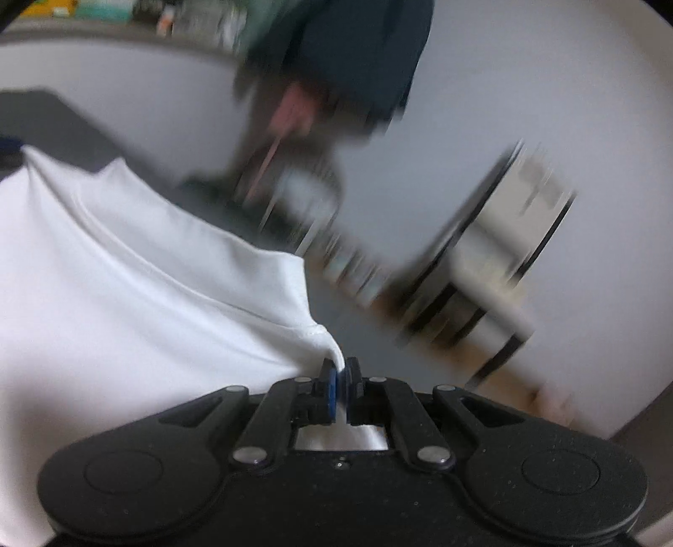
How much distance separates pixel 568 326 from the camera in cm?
155.9

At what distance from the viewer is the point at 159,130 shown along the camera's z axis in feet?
2.543

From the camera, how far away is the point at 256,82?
3.612ft

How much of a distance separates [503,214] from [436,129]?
51.7 centimetres

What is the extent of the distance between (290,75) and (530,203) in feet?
3.989

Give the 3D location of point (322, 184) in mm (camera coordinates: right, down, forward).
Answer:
(-95, -497, 1386)

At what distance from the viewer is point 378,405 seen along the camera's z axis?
94 millimetres

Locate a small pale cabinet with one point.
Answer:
(504, 261)

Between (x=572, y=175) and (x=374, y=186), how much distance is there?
1047 mm

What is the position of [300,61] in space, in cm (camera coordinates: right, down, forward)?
(-14.7, -78.6, 85.3)

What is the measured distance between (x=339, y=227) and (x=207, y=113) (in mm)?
857

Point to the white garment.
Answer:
(125, 295)

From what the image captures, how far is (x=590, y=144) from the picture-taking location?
3.606 feet

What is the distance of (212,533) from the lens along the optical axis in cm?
3.6

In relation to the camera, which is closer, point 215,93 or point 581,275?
point 215,93

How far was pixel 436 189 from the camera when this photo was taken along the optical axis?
1397 mm

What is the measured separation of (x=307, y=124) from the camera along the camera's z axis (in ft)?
3.619

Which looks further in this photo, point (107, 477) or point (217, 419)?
point (217, 419)

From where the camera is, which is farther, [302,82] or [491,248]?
[491,248]
